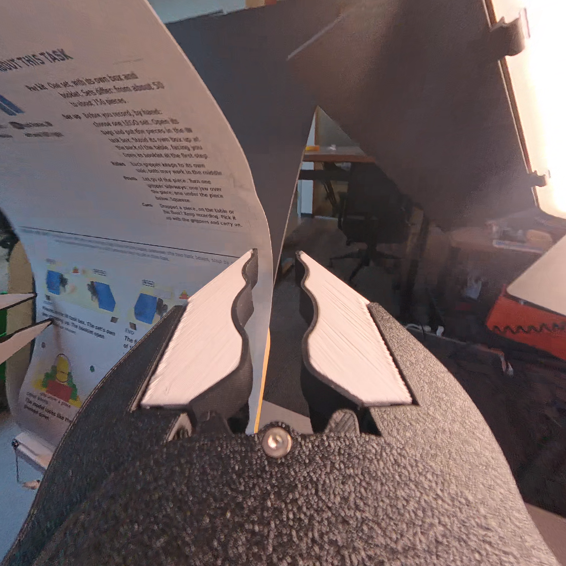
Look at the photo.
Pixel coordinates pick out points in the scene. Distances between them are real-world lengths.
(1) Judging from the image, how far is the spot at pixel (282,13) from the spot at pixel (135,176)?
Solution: ~15.5 cm.
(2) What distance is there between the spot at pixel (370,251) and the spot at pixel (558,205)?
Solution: ~199.2 cm.
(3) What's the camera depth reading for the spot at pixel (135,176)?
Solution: ~16.1 cm.
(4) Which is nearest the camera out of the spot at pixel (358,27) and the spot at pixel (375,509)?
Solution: The spot at pixel (375,509).
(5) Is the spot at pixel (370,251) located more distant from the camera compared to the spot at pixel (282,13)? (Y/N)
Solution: Y.
